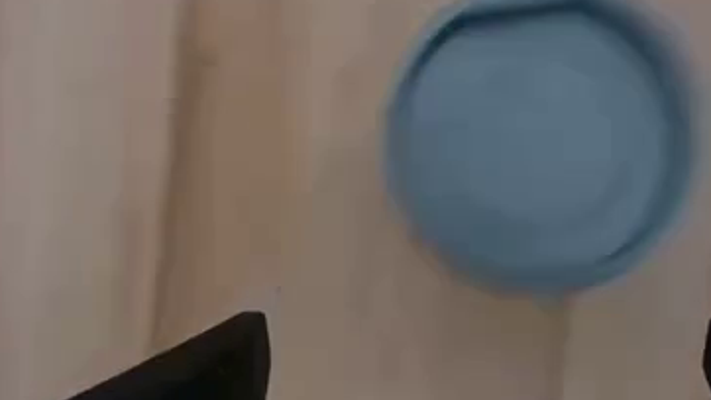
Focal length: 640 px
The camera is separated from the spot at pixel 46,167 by 23.0 centimeters.
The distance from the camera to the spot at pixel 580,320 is 20.6 centimeters.
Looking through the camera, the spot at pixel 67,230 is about 22.8 centimeters away.
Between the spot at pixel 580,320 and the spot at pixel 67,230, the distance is 17.6 centimeters.
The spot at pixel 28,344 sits 22.8 centimeters from the camera.
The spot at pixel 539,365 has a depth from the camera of 20.7 centimeters.
